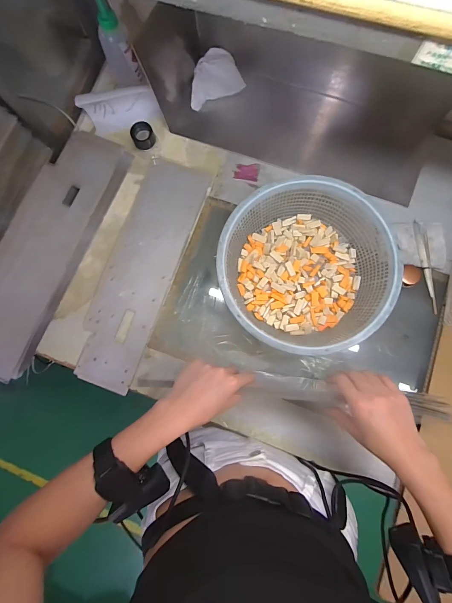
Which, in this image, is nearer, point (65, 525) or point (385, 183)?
point (65, 525)

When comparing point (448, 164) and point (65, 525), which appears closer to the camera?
point (65, 525)

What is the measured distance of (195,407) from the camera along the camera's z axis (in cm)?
34.4

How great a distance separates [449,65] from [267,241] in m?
0.31

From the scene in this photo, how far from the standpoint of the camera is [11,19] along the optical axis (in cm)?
47.2

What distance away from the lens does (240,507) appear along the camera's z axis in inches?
13.44

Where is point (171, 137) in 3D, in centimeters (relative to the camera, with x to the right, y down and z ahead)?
(-10.1, -30.3, 54.8)

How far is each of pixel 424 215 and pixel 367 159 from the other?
5.71 inches

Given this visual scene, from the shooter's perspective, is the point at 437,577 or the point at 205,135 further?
the point at 205,135

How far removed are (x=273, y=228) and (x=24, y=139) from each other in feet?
1.51

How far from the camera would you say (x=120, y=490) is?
0.32 metres

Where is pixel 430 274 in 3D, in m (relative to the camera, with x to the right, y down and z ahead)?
(0.338, -0.045, 0.489)

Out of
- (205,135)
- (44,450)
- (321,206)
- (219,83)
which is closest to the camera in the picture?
(321,206)

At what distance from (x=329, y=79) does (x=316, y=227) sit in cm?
26.5

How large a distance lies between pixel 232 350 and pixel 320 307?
16.2 cm

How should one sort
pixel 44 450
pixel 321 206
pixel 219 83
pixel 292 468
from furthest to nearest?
pixel 44 450
pixel 219 83
pixel 321 206
pixel 292 468

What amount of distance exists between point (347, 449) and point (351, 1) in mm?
522

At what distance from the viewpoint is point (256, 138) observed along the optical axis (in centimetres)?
62.5

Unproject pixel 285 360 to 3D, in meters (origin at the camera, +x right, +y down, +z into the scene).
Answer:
(0.100, 0.099, 0.497)

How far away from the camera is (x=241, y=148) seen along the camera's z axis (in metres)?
0.64

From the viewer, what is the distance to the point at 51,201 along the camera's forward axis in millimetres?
498

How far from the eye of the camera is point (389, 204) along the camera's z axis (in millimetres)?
519

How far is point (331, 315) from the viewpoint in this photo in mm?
480
